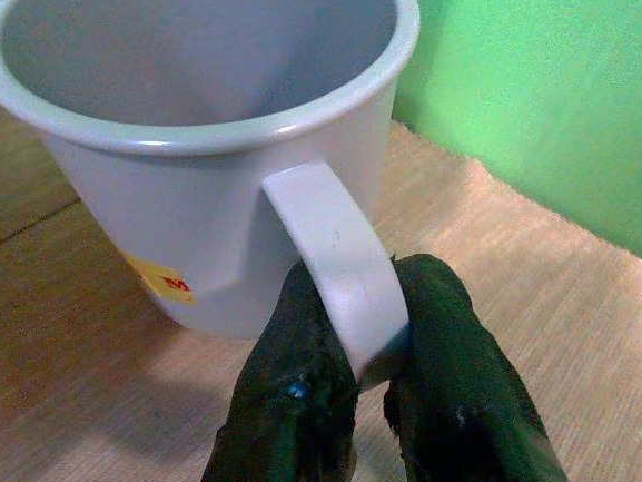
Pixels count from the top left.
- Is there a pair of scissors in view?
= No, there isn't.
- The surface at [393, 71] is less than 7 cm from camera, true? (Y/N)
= N
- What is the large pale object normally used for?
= It is normally used for holding drinks.
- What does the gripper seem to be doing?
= Grasping a mug by its handle.
